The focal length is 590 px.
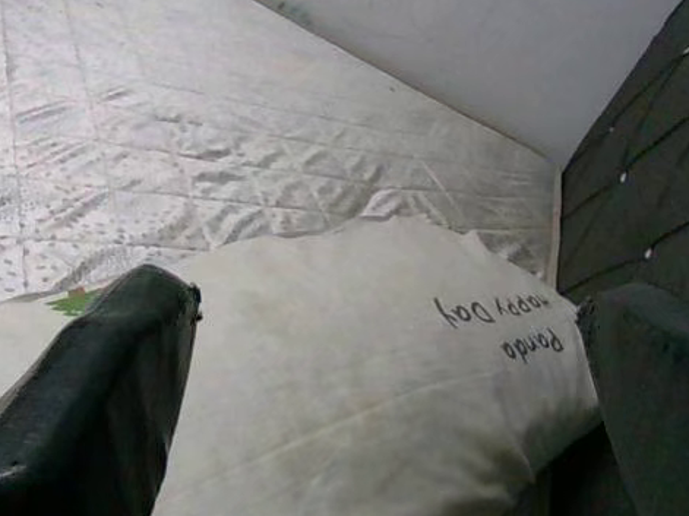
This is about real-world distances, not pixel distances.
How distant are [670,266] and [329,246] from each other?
1.171 ft

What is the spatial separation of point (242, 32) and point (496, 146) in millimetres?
569

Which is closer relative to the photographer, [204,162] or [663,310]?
[663,310]

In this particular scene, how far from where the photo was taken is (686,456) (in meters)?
0.07

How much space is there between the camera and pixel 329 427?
0.35 metres

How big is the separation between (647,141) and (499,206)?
25.5 cm

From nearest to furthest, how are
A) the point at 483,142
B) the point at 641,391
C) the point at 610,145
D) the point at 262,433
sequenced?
the point at 641,391 < the point at 262,433 < the point at 610,145 < the point at 483,142

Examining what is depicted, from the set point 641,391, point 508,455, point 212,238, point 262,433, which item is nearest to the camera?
point 641,391

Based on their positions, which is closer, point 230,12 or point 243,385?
point 243,385

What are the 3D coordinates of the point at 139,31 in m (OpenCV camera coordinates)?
(-0.350, -0.387, 1.027)

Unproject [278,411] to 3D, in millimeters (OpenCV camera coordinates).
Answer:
(-38, 88, 341)

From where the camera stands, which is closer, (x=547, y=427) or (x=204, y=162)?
(x=547, y=427)

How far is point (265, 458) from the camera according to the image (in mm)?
319

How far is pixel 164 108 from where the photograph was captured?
0.86 meters

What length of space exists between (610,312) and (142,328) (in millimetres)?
69

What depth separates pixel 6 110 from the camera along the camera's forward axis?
72.1 centimetres

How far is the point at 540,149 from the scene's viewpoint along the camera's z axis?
4.364 feet

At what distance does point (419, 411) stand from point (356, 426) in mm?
49

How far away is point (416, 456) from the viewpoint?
0.36 m

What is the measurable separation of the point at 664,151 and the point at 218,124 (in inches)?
24.31

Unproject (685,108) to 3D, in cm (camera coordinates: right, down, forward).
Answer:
(45.3, -19.8, 79.9)

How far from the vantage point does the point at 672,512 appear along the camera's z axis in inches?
2.99

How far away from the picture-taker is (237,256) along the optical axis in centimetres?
47.2
